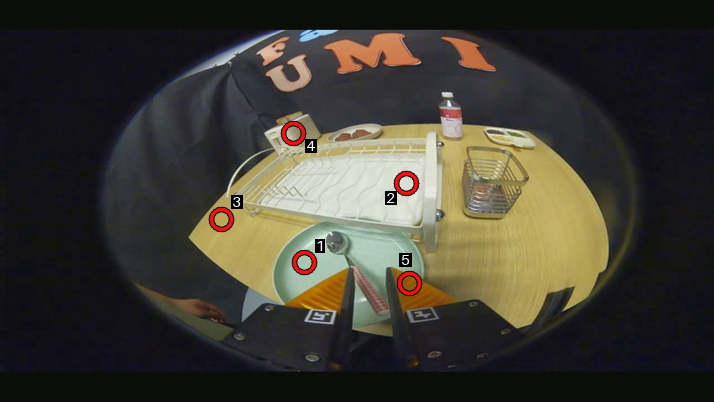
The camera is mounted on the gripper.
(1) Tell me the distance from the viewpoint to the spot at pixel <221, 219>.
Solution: 47.0 centimetres
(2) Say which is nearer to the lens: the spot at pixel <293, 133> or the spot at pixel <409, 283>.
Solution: the spot at pixel <409, 283>
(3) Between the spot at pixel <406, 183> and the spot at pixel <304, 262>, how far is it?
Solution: 24.3 centimetres
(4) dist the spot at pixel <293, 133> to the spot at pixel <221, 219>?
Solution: 43.9 centimetres
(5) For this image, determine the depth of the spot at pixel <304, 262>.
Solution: 25.7 centimetres
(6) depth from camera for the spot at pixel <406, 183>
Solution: 34.1 centimetres
